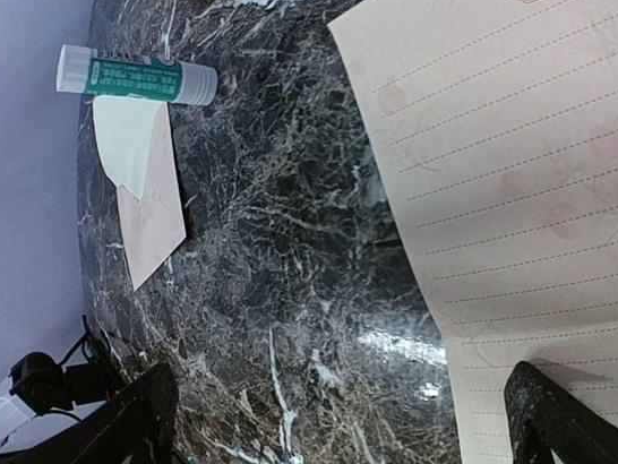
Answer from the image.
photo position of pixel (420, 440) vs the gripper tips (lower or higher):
Lower.
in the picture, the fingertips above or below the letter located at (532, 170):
Below.
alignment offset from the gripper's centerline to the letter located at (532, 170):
Right by 5 centimetres and up by 5 centimetres.
